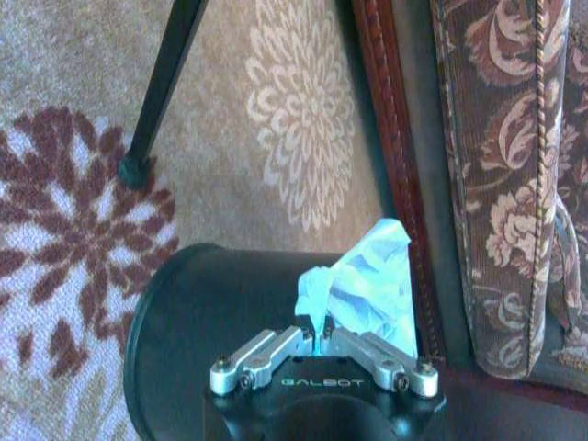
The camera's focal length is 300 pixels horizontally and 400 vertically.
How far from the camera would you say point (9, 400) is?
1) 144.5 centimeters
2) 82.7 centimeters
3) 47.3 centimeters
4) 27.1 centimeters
4)
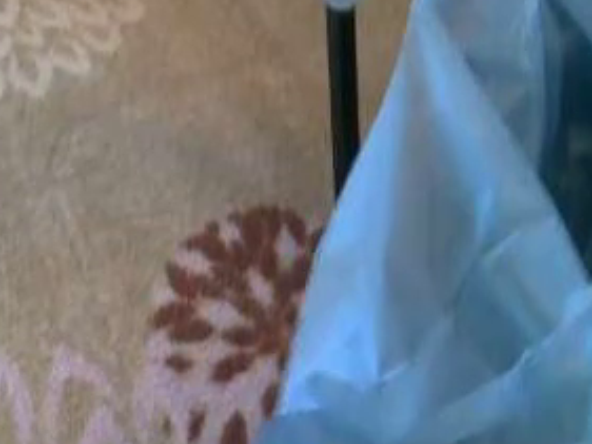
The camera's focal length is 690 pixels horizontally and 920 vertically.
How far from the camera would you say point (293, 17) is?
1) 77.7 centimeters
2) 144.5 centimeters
1)
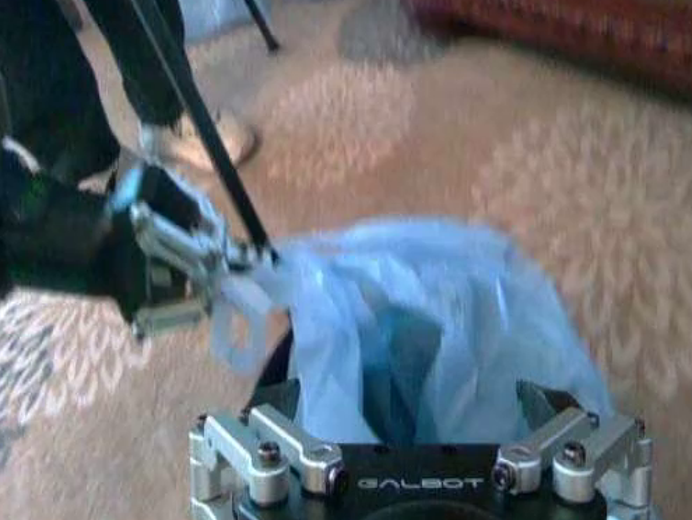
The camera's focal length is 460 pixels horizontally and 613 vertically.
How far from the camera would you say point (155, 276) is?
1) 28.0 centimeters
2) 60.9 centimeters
1)
